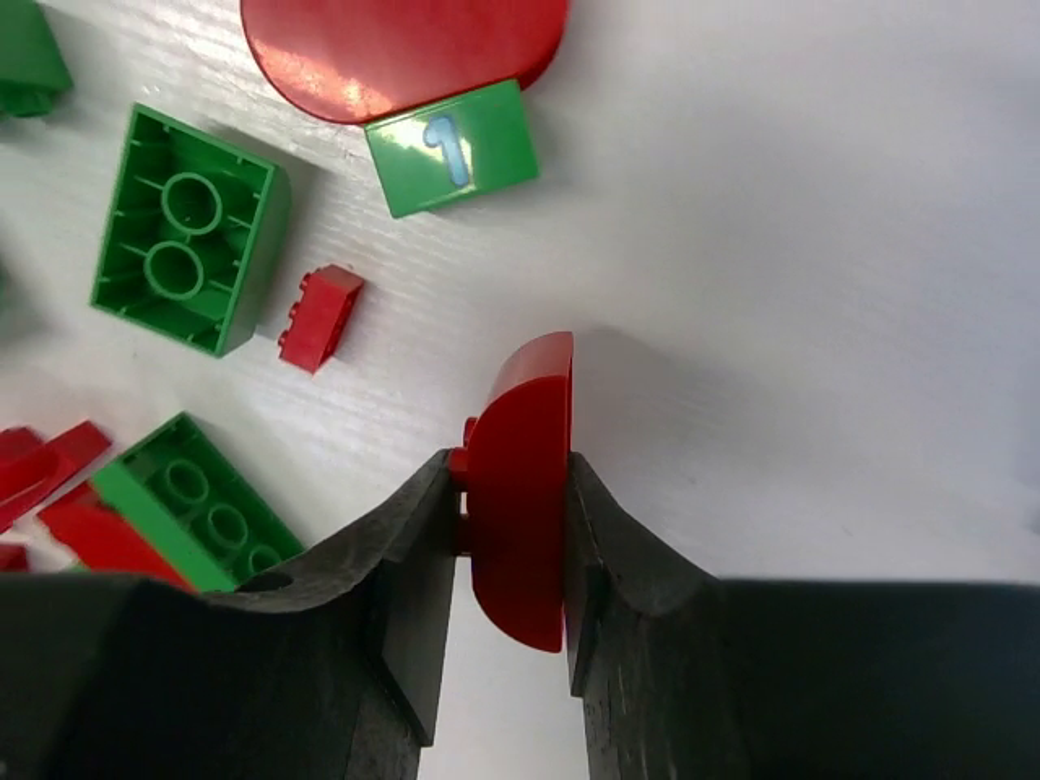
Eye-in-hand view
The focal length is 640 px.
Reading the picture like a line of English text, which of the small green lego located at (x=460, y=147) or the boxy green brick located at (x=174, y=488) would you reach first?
The boxy green brick.
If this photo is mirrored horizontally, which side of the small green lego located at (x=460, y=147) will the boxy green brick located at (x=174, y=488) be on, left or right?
Right.
